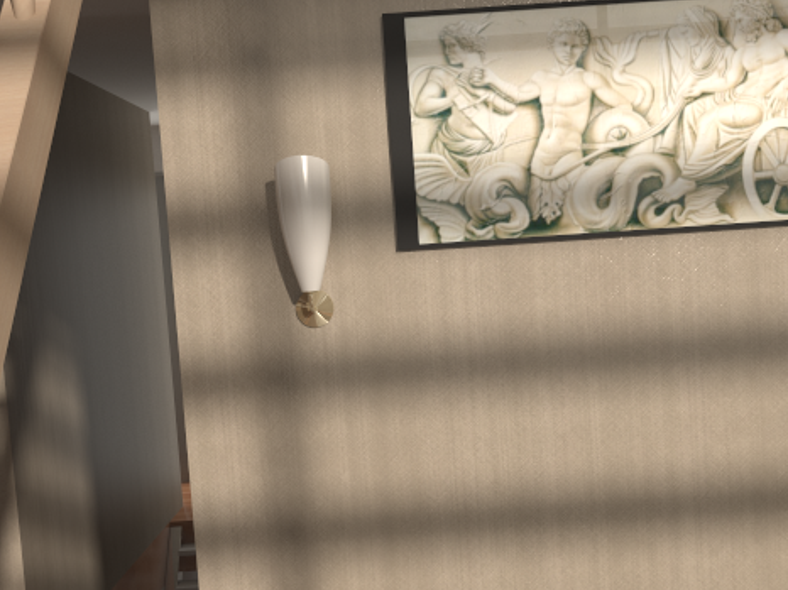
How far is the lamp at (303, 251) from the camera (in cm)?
309.3
